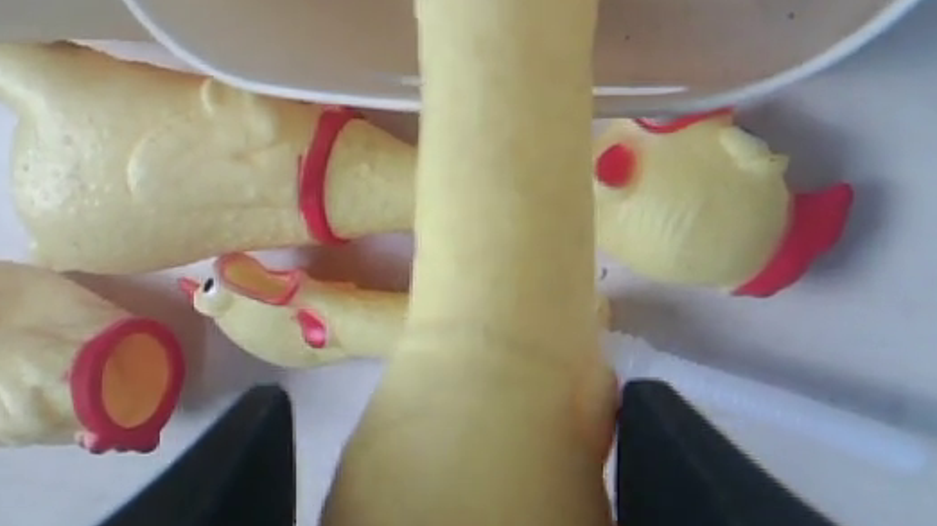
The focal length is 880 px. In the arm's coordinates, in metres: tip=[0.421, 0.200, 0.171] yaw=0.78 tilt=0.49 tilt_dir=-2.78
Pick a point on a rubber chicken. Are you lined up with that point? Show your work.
Rubber chicken: at (699, 210)
Where the gripper would land: (450, 444)
Error right in the image ~ 0.006 m
Error up in the image ~ 0.010 m
Image right, in the arm's axes = (cos(yaw), sin(yaw)) = (cos(0.78), sin(0.78)) = (0.711, 0.703)
Image up, in the arm's axes = (-sin(yaw), cos(yaw)) = (-0.703, 0.711)
Move = error right * image right + error up * image up = 0.006 * (0.711, 0.703) + 0.010 * (-0.703, 0.711) = (-0.003, 0.011) m
Target = tip + move = (0.421, 0.200) + (-0.003, 0.011) = (0.418, 0.211) m
Distance to move = sqrt((-0.003)**2 + 0.011**2) = 0.011 m
Lined up (within 0.02 m)? 0.011 < 0.02, so yes
